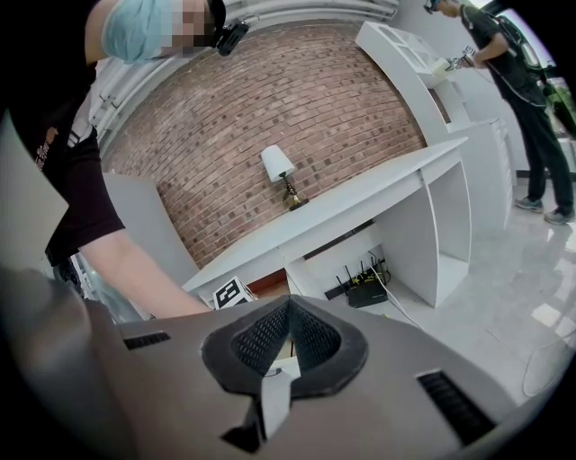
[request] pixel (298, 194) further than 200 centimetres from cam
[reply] no
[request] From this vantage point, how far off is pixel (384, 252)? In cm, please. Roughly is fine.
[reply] approximately 83 centimetres
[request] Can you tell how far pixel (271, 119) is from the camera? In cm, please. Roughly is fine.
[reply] approximately 79 centimetres
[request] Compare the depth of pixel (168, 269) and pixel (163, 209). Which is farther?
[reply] pixel (163, 209)
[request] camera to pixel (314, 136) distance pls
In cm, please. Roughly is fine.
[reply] approximately 82 centimetres
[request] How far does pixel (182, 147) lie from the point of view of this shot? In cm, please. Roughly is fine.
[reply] approximately 79 centimetres
